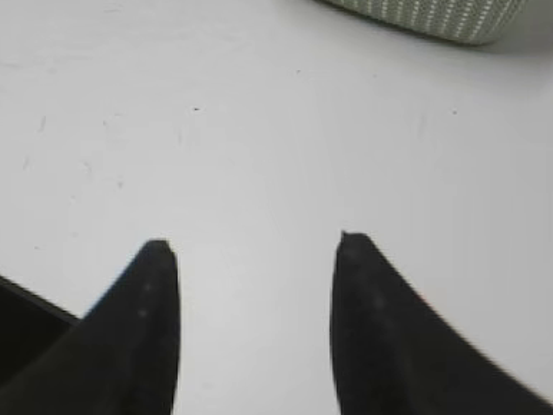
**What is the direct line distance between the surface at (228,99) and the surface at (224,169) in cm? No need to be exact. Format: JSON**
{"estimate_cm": 6}

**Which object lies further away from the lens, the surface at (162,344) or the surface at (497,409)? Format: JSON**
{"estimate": "surface at (162,344)"}

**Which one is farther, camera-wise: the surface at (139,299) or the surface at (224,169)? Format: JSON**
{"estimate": "surface at (224,169)"}

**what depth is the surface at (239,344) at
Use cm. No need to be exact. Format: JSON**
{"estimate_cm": 36}

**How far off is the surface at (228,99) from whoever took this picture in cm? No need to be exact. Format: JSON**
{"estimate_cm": 45}

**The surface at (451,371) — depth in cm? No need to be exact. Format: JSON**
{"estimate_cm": 8}

